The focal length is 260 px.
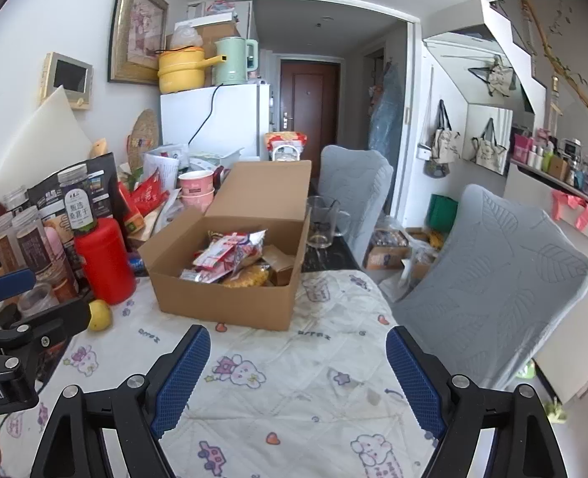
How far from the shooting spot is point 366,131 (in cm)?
282.0

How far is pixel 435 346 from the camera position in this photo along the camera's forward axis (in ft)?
1.781

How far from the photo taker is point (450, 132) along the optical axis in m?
1.689

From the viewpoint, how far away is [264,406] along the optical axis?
25.8 cm

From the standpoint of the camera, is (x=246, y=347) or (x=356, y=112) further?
(x=356, y=112)

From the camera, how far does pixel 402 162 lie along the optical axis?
6.122 feet

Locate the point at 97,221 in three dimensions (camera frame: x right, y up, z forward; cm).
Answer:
(-35.3, 3.8, 36.4)

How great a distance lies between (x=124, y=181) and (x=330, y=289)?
750 mm

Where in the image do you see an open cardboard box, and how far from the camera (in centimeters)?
(224, 300), 35.3 centimeters

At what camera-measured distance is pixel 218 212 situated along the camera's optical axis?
0.570 m

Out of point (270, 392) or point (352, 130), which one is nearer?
point (270, 392)

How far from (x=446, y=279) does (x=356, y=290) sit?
12.55 inches

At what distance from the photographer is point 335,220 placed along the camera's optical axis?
0.592 meters

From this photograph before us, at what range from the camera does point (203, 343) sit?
0.340 feet

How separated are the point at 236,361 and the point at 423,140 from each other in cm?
204.6

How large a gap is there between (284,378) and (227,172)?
0.584 meters

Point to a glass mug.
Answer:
(325,225)

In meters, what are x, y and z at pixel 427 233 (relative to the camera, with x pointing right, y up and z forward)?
(1.207, 0.062, 2.115)

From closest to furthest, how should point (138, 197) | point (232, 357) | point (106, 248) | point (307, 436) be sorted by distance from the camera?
point (307, 436)
point (232, 357)
point (106, 248)
point (138, 197)
